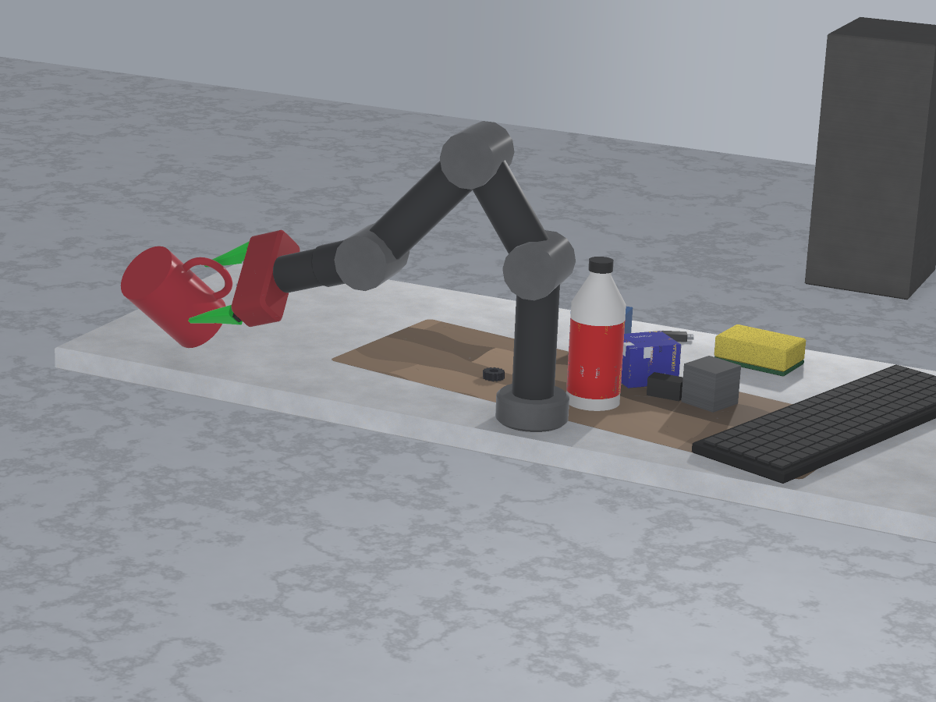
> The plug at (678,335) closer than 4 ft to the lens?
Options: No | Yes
No
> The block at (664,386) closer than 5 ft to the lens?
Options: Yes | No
No
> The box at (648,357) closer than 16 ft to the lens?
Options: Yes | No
Yes
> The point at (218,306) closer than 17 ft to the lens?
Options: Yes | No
Yes
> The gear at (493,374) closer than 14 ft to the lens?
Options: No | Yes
Yes
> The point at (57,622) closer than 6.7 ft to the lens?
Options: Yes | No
No
